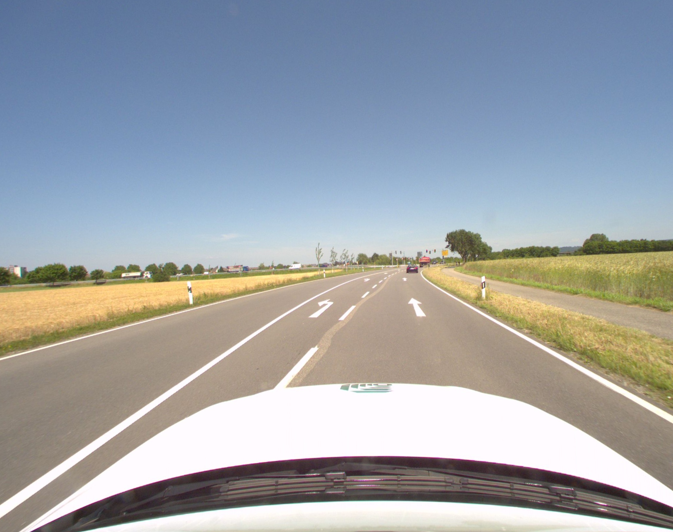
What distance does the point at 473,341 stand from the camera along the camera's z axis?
19.0 feet

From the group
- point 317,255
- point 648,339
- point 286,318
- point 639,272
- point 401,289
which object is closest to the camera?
point 648,339

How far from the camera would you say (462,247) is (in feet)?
251

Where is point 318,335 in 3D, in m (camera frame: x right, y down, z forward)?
(-0.35, 1.45, 6.79)

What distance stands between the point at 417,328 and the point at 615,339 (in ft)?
11.8

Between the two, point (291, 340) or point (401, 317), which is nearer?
point (291, 340)

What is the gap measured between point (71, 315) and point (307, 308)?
1357cm

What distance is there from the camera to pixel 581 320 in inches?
273

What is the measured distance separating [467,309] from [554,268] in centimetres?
1287

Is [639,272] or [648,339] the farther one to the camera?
[639,272]

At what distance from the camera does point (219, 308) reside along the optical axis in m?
12.2

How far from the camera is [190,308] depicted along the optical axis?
12.4 m

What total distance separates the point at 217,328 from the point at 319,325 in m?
2.46

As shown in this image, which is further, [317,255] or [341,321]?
[317,255]

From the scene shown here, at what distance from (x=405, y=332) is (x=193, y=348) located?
4.23 m

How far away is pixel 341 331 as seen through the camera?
706 cm

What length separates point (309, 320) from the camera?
341 inches

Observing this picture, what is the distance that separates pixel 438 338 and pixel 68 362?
6.45 meters

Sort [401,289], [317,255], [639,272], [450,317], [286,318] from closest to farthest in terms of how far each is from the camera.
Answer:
[450,317] < [286,318] < [639,272] < [401,289] < [317,255]

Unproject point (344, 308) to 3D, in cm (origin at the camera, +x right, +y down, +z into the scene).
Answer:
(30, 142, 1071)

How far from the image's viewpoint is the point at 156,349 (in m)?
6.24

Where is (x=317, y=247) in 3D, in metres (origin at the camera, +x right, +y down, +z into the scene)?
(-3.48, -3.64, 62.08)

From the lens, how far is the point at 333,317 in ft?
29.5
